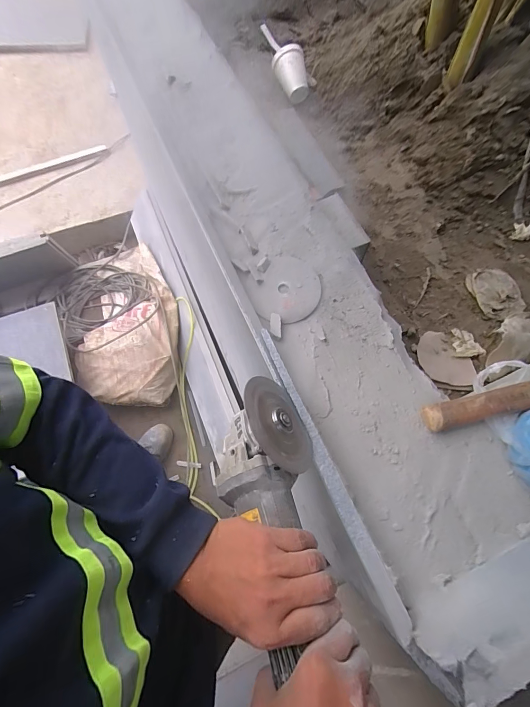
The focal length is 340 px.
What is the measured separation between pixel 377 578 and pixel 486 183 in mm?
794

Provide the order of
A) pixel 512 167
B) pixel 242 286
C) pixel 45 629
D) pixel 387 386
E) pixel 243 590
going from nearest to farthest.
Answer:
1. pixel 45 629
2. pixel 243 590
3. pixel 387 386
4. pixel 242 286
5. pixel 512 167

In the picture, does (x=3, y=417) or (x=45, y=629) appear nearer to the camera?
(x=45, y=629)

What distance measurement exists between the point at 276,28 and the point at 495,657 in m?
1.409

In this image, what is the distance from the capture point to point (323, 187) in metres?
0.679

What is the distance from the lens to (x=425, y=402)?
0.431m

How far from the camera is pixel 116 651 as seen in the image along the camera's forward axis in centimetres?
22.7

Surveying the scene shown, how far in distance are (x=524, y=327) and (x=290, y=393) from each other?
0.449 meters

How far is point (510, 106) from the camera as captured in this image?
0.678 m

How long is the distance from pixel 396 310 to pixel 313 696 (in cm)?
55.1

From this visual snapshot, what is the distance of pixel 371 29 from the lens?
840mm

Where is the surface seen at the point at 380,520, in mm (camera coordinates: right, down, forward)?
(130, 187, 376)

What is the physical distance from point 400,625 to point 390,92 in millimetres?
1022

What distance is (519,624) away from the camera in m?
0.255

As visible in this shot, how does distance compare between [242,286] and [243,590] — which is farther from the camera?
[242,286]

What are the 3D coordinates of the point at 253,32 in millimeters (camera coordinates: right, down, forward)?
(-32, -915, 975)

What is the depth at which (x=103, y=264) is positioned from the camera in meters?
1.637

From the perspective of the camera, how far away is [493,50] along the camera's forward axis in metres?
0.710

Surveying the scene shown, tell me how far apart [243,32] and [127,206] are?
1070 mm

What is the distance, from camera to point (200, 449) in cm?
135.8

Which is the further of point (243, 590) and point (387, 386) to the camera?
point (387, 386)

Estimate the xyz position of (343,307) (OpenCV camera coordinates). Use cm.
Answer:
(11.2, -6.6, 48.5)

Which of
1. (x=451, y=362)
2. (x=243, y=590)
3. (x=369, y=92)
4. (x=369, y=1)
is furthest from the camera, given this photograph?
(x=369, y=1)
